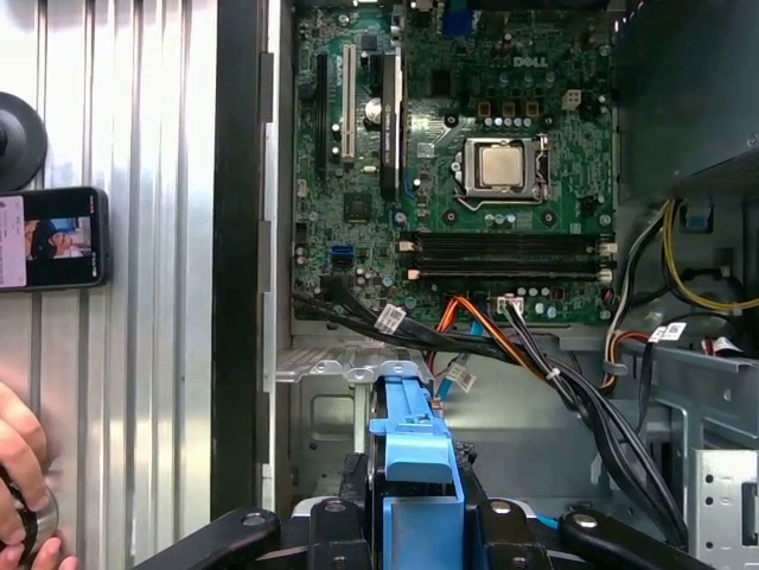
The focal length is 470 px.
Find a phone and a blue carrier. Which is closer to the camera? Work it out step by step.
Phone: at (53, 238), depth ≈ 36.8 cm
Blue carrier: at (414, 441), depth ≈ 12.7 cm
Depths: 12.7 < 36.8
Closer: blue carrier
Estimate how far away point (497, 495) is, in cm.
37.5
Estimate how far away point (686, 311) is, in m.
0.365
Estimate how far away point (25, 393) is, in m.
0.379
